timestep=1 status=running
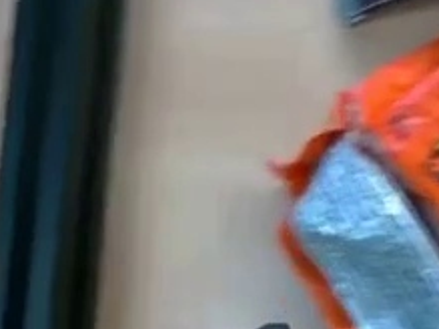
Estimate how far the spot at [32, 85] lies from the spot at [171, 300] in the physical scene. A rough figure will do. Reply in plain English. distance from the spot at [171, 300] to the spot at [32, 85] is roughly 0.07 metres
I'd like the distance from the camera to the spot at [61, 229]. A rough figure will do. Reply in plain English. The camera is separated from the spot at [61, 229] by 0.18 metres.
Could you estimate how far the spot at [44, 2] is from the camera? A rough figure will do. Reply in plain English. The spot at [44, 2] is at a depth of 0.20 metres.
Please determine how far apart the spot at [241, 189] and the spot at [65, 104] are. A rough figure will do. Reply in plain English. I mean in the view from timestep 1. A string stretched from the spot at [241, 189] to the spot at [65, 104] would measure 0.05 metres.
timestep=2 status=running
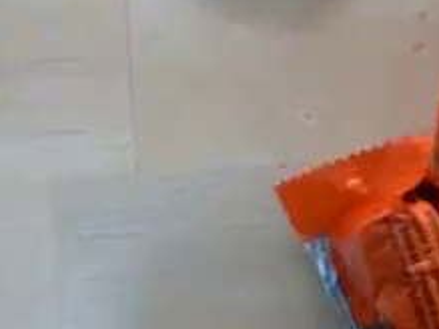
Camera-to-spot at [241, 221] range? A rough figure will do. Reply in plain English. In this image, the depth of the spot at [241, 221] is roughly 0.13 metres.
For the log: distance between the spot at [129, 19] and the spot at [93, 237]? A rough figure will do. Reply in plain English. The distance from the spot at [129, 19] to the spot at [93, 237] is 0.04 metres.
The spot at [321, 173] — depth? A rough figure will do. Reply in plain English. The estimated depth of the spot at [321, 173] from the camera is 0.11 metres.
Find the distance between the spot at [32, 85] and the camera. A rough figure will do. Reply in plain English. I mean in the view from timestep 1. From the look of it, the spot at [32, 85] is 0.19 metres from the camera.
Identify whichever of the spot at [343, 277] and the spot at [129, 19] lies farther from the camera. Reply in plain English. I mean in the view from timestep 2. Comparing the spot at [129, 19] and the spot at [343, 277], the more distant object is the spot at [129, 19].
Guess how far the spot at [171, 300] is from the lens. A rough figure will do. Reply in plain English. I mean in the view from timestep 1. From the lens, the spot at [171, 300] is about 0.18 metres away.
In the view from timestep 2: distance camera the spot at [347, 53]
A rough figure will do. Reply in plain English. The spot at [347, 53] sits 0.13 metres from the camera.
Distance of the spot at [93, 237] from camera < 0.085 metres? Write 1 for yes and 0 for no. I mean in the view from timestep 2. 0
